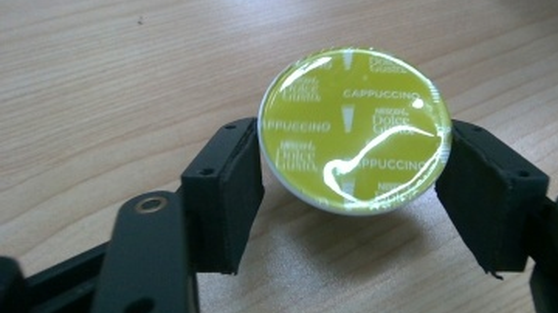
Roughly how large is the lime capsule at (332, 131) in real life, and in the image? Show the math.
True size ~ 4.9 cm
Opposite edges: (259, 131), (450, 131)
Size in pixels = 450 - 259 = 191 px
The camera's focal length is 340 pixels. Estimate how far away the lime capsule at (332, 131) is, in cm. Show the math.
Distance from the camera = focal length * true size / size in pixels = 340 * 4.9 / 191 = 8.7 cm
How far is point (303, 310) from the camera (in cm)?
10.1
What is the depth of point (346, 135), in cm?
8.5
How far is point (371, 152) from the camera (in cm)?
8.4
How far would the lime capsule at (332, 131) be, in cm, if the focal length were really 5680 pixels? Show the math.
Distance from the camera = focal length * true size / size in pixels = 5680 * 4.9 / 191 = 145.7 cm
